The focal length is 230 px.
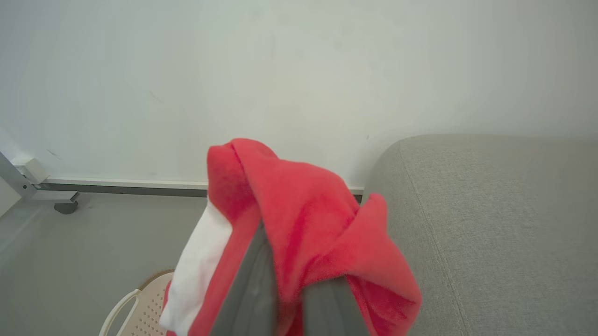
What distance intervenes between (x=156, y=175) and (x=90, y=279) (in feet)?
1.16

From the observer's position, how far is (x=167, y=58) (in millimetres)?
527

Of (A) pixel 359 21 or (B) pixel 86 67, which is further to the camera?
(B) pixel 86 67

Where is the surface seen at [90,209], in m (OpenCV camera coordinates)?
(-0.750, 0.087, 0.794)

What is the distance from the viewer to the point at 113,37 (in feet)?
1.66

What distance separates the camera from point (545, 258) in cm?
24.0

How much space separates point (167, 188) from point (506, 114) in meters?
1.02

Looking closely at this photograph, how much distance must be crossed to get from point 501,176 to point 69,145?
1.14m

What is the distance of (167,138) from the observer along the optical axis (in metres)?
0.67

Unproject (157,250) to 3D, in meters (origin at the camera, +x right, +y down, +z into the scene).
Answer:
(-0.424, 0.195, 0.673)

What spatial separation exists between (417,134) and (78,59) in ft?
2.91

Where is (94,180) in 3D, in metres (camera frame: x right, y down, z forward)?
(-0.747, -0.018, 0.807)

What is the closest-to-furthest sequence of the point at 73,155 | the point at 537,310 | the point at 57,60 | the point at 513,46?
the point at 537,310 → the point at 513,46 → the point at 57,60 → the point at 73,155

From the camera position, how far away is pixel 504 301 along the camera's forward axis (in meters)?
0.23

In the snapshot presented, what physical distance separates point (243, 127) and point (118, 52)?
33.9 centimetres

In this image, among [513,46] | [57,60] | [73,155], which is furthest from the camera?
[73,155]

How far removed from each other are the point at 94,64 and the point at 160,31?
0.22 m

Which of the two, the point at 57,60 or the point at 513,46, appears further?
the point at 57,60

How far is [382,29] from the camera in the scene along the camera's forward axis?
457 mm

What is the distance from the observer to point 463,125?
1.862 feet

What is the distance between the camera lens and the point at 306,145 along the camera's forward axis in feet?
2.13

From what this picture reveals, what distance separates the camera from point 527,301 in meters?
0.22

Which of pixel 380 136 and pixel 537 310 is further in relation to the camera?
pixel 380 136
